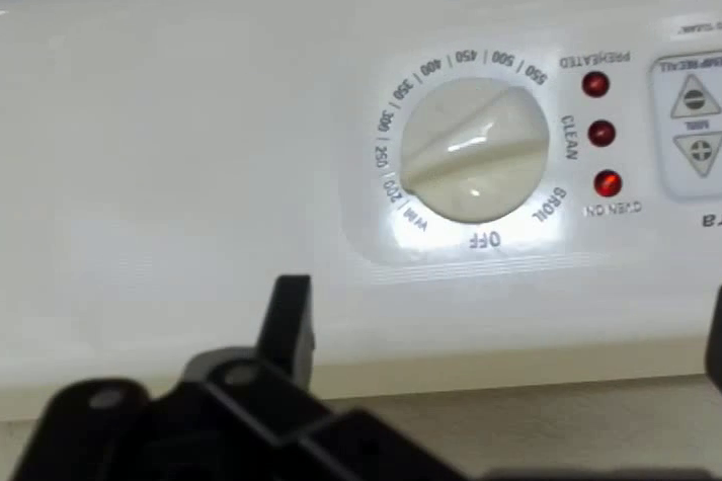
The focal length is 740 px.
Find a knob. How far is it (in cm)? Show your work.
Position in the image: (472, 150)
Endpoints: (462, 222), (486, 78)
Span in the image = sqrt((486 - 462)**2 + (222 - 78)**2) = 146 px
Physical span ~ 5.1 cm
Depth = focal length * physical span / span in the image = 740 * 5.1 / 146 = 25.8 cm
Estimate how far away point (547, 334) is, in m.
0.256
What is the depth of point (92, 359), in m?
0.274
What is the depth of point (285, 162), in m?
0.272
